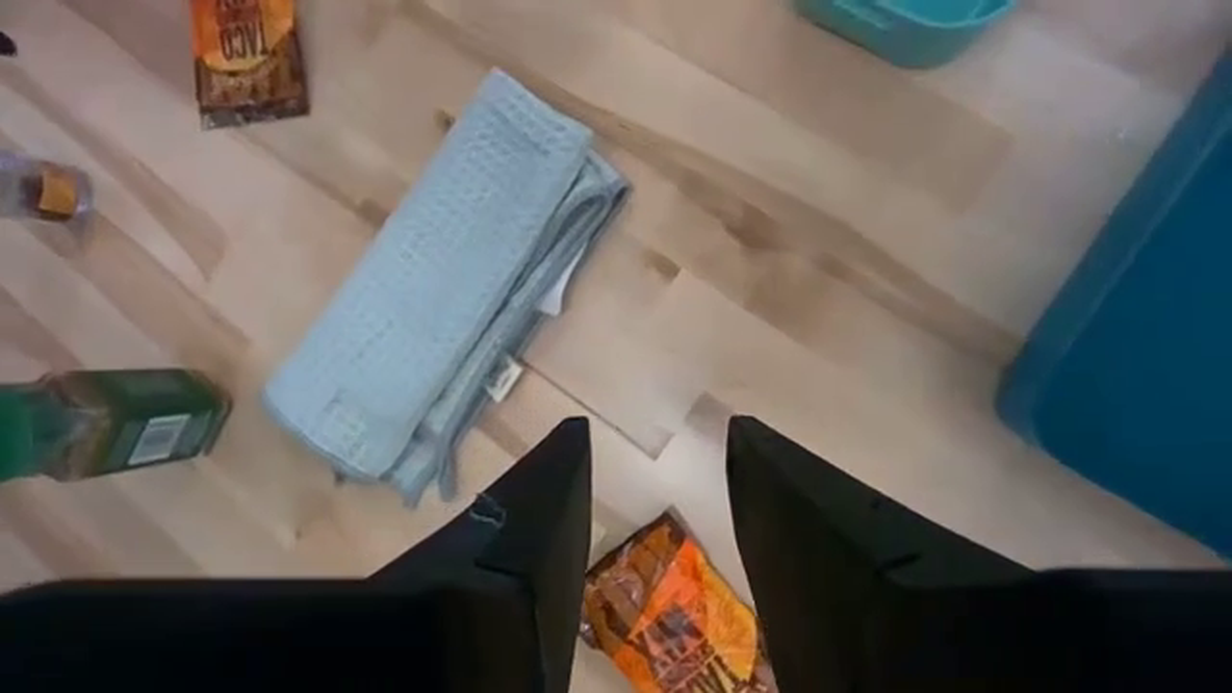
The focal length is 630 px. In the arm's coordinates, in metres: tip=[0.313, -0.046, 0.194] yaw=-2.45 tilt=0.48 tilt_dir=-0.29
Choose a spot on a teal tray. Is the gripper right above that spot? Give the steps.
Teal tray: at (917, 31)
Going straight down, the gripper lands at: (753, 395)
Gap right in the picture ≈ 0.068 m
Gap up in the picture ≈ 0.146 m
Picture right, in the arm's axes = (cos(yaw), sin(yaw)) = (cos(-2.45), sin(-2.45)) = (-0.770, -0.638)
Picture up, in the arm's axes = (-sin(yaw), cos(yaw)) = (0.638, -0.770)
Move = gap right × picture right + gap up × picture up = 0.068 × (-0.770, -0.638) + 0.146 × (0.638, -0.770) = (0.041, -0.156) m
Target = tip + move = (0.313, -0.046) + (0.041, -0.156) = (0.354, -0.202) m
Distance to move = √(0.041² + (-0.156)²) = 0.161 m
Lined up (within 0.02 m)? 0.161 ≥ 0.02, so no
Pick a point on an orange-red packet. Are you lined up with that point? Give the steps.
Orange-red packet: at (245, 41)
Going straight down, the gripper lands at: (753, 395)
Gap right in the picture ≈ -0.292 m
Gap up in the picture ≈ 0.208 m
Picture right, in the arm's axes = (cos(yaw), sin(yaw)) = (cos(-2.45), sin(-2.45)) = (-0.770, -0.638)
Picture up, in the arm's axes = (-sin(yaw), cos(yaw)) = (0.638, -0.770)
Move = gap right × picture right + gap up × picture up = -0.292 × (-0.770, -0.638) + 0.208 × (0.638, -0.770) = (0.358, 0.026) m
Target = tip + move = (0.313, -0.046) + (0.358, 0.026) = (0.671, -0.020) m
Distance to move = √(0.358² + 0.026²) = 0.359 m
Lined up (within 0.02 m)? 0.359 ≥ 0.02, so no
